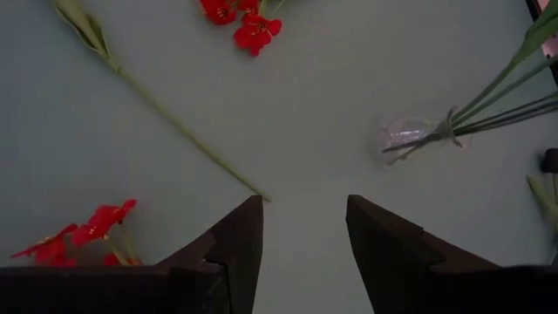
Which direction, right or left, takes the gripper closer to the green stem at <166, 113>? Left.
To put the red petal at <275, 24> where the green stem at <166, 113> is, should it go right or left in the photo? Left.
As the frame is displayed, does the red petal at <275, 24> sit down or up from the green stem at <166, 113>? Up.
